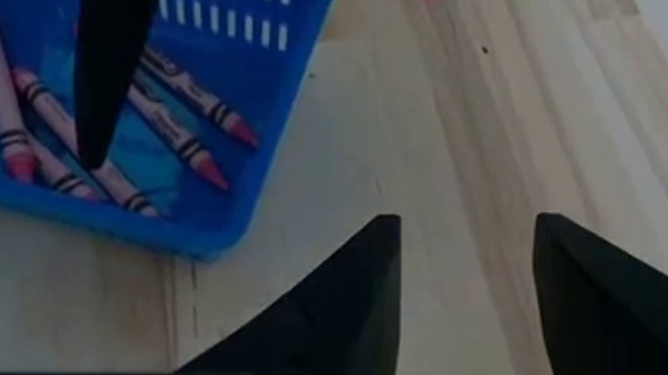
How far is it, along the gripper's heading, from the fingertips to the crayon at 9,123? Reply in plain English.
The gripper's remaining advance to be level with the crayon at 9,123 is 11.0 cm.
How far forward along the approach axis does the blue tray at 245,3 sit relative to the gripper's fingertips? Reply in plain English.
Projected onto the approach axis, the distance from the fingertips to the blue tray comes to 15.4 cm.
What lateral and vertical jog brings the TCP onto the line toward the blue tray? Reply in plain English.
To aim the arm at the blue tray, jog it 7.4 cm to the left and 1.2 cm up.
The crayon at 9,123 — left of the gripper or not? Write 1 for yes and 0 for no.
1
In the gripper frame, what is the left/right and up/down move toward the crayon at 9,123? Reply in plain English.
In the tool frame, pointing the fingers straight at the crayon at 9,123 calls for a shift of 14.7 cm to the left and 2.0 cm down.
